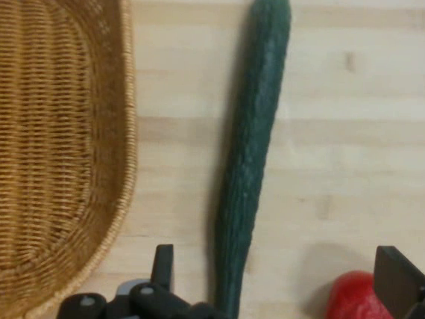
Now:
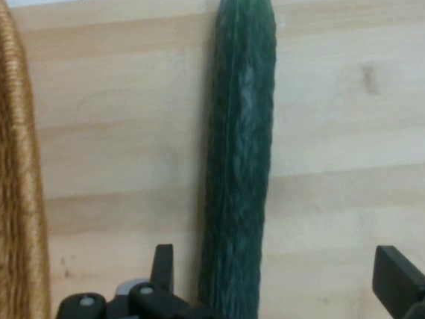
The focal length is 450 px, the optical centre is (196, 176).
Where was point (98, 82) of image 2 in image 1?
[163, 41]
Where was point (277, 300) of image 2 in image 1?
[272, 199]
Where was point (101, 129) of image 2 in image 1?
[162, 73]
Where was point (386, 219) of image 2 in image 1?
[350, 154]
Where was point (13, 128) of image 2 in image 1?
[123, 54]
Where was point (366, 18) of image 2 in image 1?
[352, 21]
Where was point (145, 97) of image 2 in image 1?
[195, 55]
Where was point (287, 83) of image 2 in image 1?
[294, 57]
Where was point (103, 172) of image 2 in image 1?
[161, 102]
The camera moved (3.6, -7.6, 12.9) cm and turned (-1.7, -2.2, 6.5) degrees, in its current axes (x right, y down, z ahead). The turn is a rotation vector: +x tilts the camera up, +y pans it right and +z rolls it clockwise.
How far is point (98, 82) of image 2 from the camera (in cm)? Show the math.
In image 1: (163, 41)
Lens distortion: small
Without the rotation = (163, 41) rotated by (1.7, 2.2, -6.5) degrees = (164, 30)
Parallax in x = 164 - 98 = 66 px
Pixels from centre = 164 - 196 = -32 px
Depth = (focal length * move right - pixels from centre * move ahead) / parallax = (450 * 3.6 - (-32) * 12.9) / 66 = (1620 - (-412.8)) / 66 = 2032.8 / 66 = 30.8 cm
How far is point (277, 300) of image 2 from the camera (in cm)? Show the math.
In image 1: (272, 199)
Lens distortion: small
Without the rotation = (272, 199) rotated by (1.7, 2.2, -6.5) degrees = (291, 176)
Parallax in y = 176 - 300 = -124 px
Pixels from centre = 176 - 176 = 0 px
Depth = (focal length * move down - pixels from centre * move ahead) / parallax = (450 * (-7.6) - 0 * 12.9) / (-124) = (-3420 - 0) / (-124) = -3420 / (-124) = 27.6 cm
